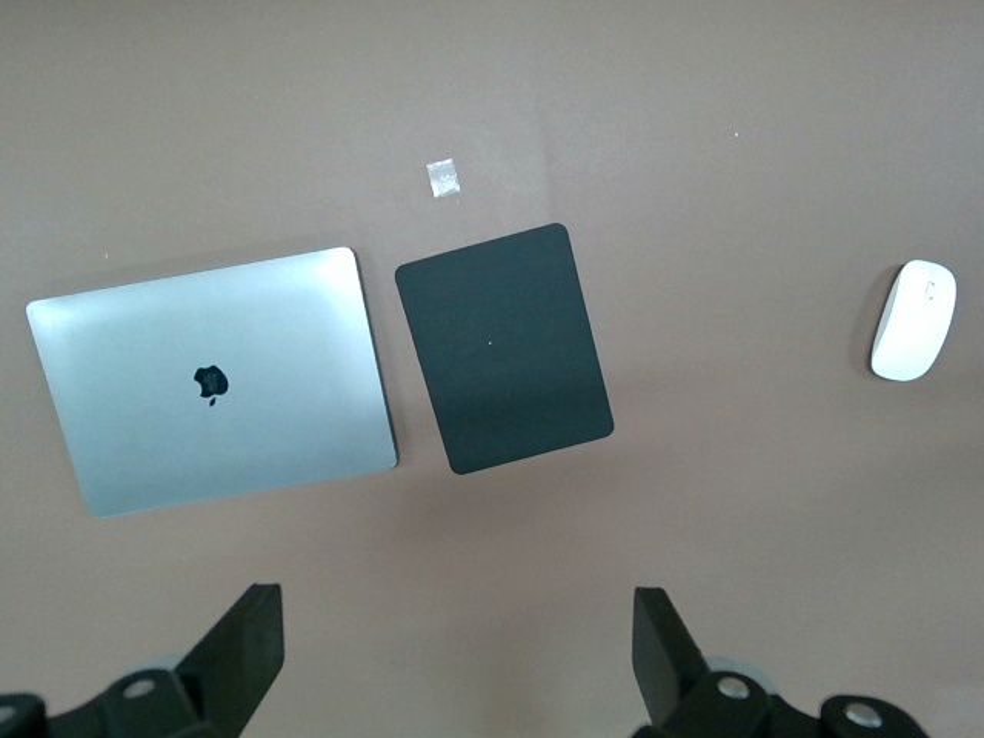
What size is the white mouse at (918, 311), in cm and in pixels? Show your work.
Actual size ≈ 11.1 cm
Edge pixels: (896, 380), (935, 263)
Size in pixels = sqrt((935 - 896)^2 + (380 - 263)^2) = 123 px
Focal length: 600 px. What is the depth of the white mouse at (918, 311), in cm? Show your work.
Depth = focal length * actual size / size in pixels = 600 * 11.1 / 123 = 54.1 cm
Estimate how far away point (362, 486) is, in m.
0.580
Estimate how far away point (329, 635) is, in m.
0.607
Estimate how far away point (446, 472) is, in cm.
58.0
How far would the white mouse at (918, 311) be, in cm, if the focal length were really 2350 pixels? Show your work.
Depth = focal length * actual size / size in pixels = 2350 * 11.1 / 123 = 212.1 cm
